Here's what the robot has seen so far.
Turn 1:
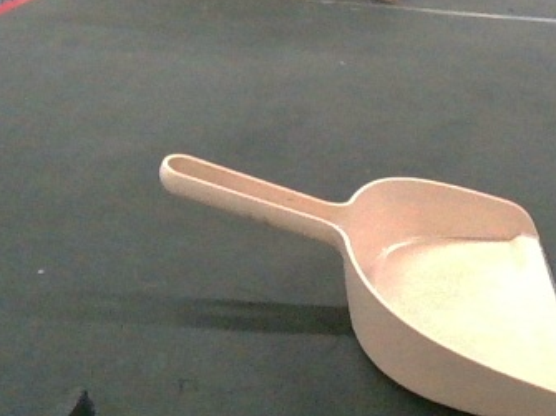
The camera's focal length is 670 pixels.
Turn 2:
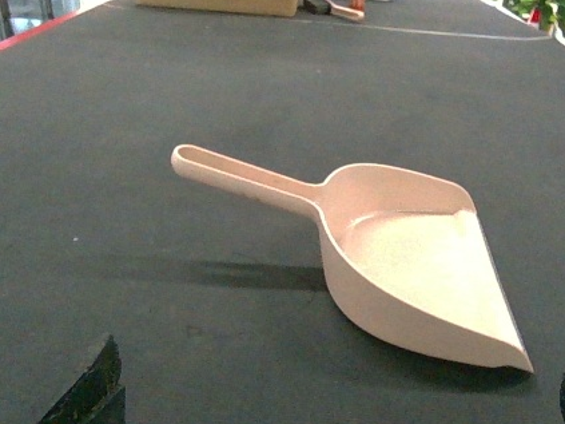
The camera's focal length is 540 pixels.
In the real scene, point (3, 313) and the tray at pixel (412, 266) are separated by 0.328 m, point to point.
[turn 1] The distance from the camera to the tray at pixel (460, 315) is 0.450 m.
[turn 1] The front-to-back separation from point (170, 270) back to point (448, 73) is 0.517 m.
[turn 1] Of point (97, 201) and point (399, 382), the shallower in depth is point (399, 382).
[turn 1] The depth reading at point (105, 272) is 0.496 m.
